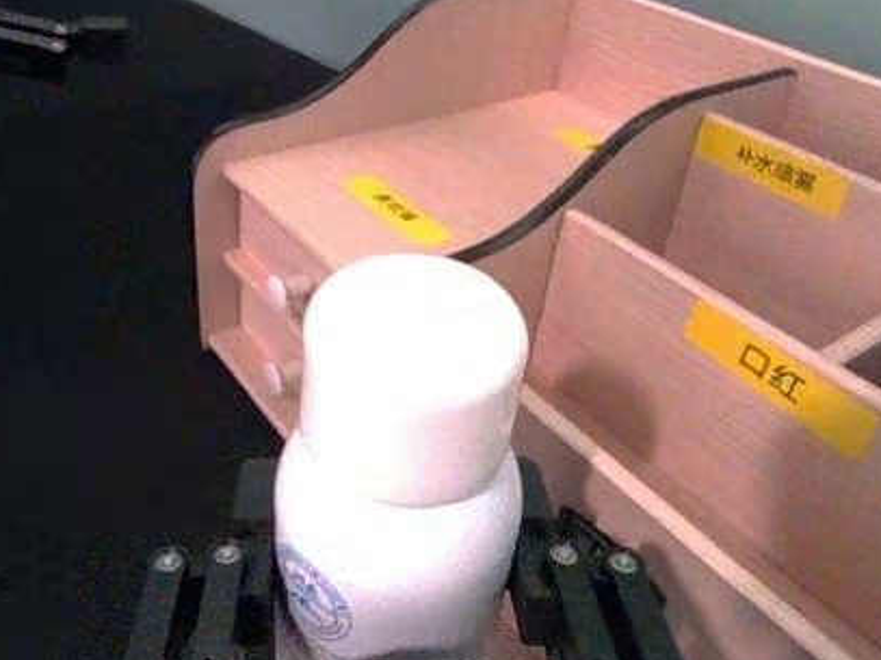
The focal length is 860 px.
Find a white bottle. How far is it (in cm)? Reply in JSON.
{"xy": [395, 492], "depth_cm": 12.4}
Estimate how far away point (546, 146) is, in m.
0.346
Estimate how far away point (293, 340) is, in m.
0.307
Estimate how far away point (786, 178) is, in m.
0.257
